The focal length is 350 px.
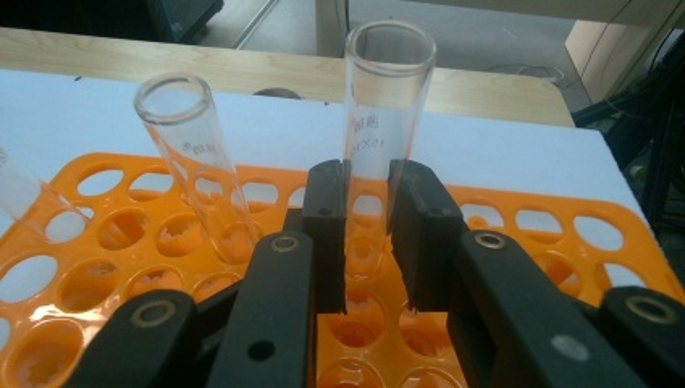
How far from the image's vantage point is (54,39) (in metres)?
0.362

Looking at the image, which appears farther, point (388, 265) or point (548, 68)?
point (548, 68)

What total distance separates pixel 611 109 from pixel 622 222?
1.206 metres

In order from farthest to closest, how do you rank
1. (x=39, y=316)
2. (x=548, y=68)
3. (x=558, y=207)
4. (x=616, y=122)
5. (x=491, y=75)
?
(x=548, y=68) > (x=616, y=122) > (x=491, y=75) > (x=558, y=207) > (x=39, y=316)

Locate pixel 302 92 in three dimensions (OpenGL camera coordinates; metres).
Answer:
(-0.034, 0.088, -0.308)

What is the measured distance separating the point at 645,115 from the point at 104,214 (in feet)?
4.383

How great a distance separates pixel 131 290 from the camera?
0.383ft

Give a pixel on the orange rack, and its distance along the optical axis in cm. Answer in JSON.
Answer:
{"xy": [558, 235], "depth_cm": 13.5}

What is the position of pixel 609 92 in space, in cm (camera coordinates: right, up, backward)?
(102.3, 38.5, -133.1)

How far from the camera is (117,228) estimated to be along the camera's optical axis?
0.438ft

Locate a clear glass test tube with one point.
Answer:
[386, 104]

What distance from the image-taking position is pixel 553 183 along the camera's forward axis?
0.214 meters

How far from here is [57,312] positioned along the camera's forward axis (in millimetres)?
110

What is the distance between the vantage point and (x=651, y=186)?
0.989m

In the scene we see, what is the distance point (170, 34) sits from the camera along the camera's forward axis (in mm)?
1380

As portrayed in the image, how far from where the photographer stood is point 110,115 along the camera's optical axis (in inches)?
9.85

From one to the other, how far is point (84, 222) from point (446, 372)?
0.139m

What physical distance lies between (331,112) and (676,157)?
118.6cm

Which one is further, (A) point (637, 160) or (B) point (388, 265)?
(A) point (637, 160)
